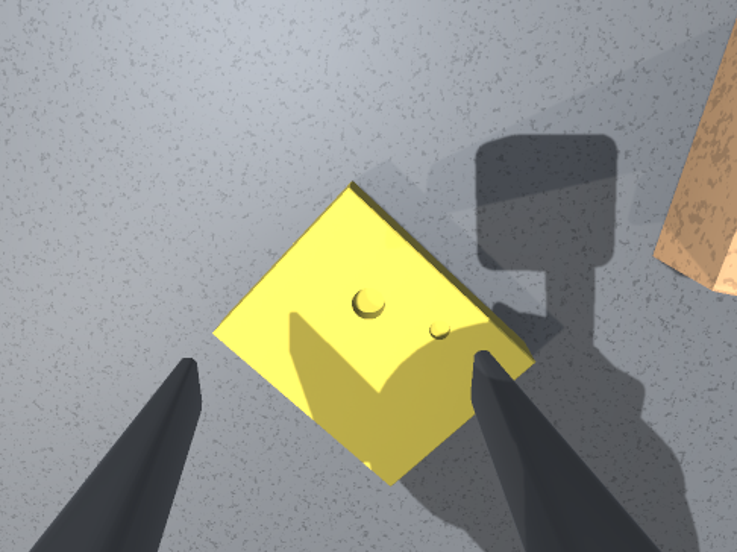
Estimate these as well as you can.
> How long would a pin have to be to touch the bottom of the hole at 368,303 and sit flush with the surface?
0.6 centimetres
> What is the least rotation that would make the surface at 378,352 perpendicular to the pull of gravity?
0°
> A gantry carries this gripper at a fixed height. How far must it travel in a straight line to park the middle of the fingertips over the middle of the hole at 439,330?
3.0 centimetres
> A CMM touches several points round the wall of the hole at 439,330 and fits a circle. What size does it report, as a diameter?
0.7 centimetres
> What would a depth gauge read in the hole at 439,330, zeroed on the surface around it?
0.3 centimetres
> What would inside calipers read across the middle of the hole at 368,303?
1.1 centimetres
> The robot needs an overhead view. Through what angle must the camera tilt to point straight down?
17°
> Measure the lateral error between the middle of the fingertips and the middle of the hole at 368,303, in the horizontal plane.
0.6 centimetres
